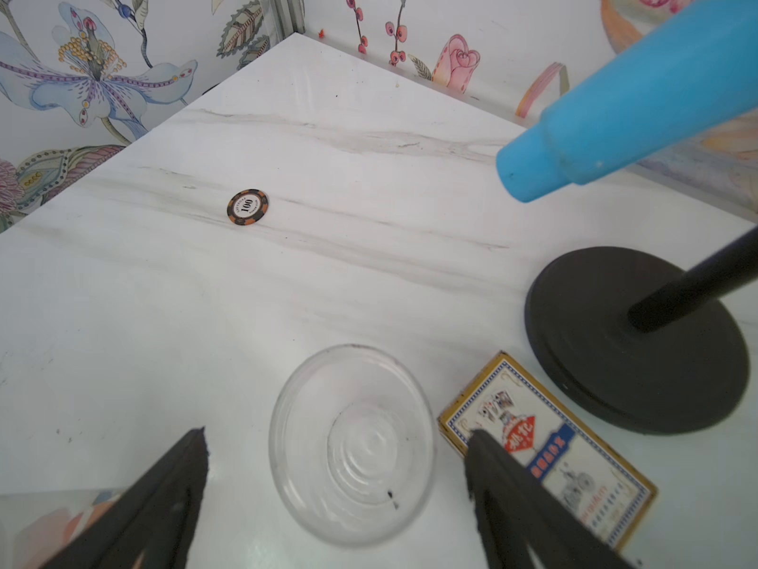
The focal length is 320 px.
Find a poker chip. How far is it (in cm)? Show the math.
Location: (246, 207)
Opposite edges: (229, 218), (266, 195)
Size in pixels = √((266 - 229)² + (218 - 195)²) = 44 px
Physical size ≈ 4.0 cm
Distance from the camera = focal length × physical size / size in pixels = 320 × 4.0 / 44 = 29.1 cm
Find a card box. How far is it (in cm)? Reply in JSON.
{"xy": [545, 458], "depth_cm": 16.6}
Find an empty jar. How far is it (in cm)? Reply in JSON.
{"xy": [351, 444], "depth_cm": 19.8}
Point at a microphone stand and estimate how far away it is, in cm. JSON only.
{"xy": [630, 345], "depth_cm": 18.7}
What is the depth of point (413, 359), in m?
0.22
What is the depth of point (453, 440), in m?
0.18
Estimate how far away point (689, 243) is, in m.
0.23
